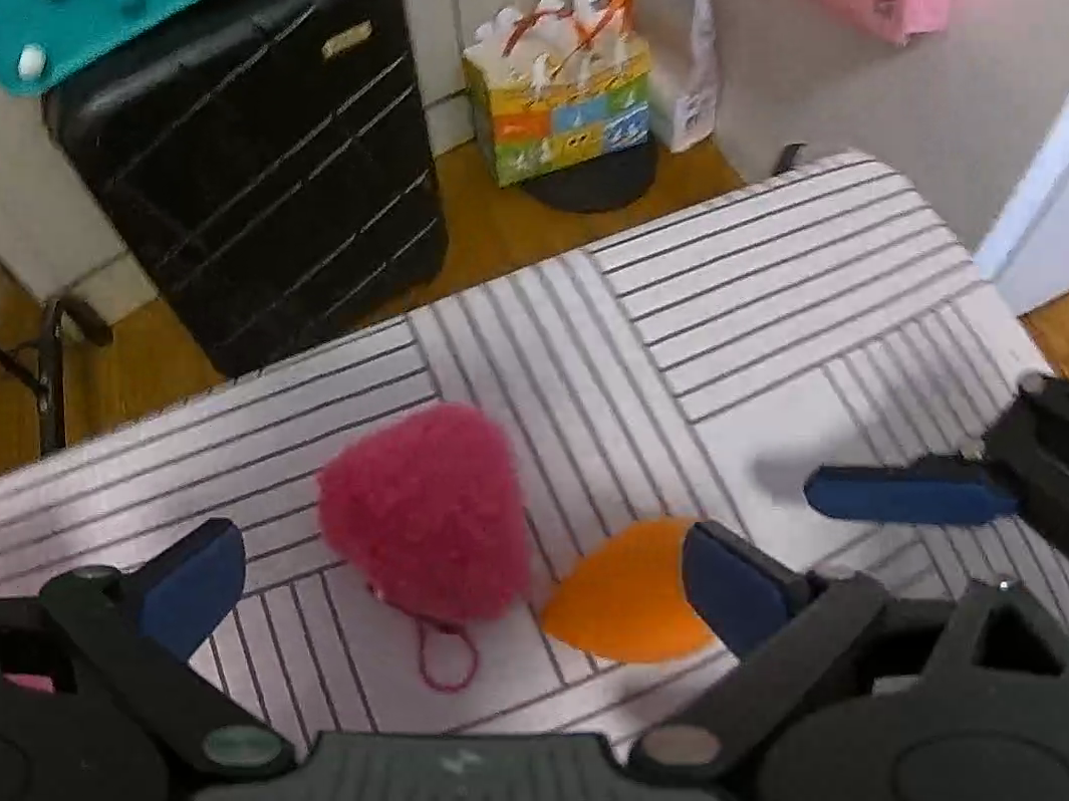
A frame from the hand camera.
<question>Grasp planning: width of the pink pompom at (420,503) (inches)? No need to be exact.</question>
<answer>2 in</answer>
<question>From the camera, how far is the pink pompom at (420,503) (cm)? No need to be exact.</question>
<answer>Depth: 20 cm.</answer>
